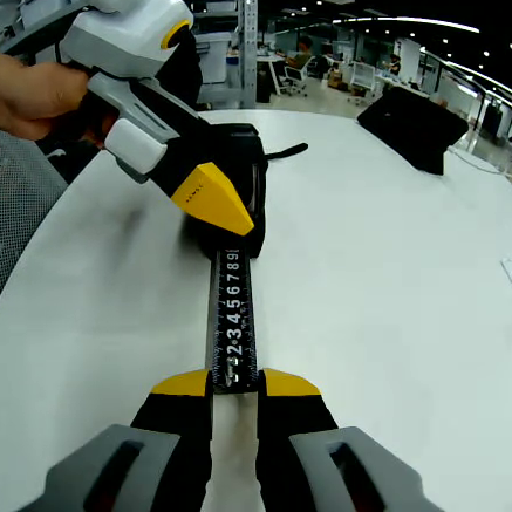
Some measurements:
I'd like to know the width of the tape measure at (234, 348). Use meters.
Best guess: 0.02 metres.
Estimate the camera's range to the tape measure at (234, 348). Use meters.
Roughly 0.12 metres.
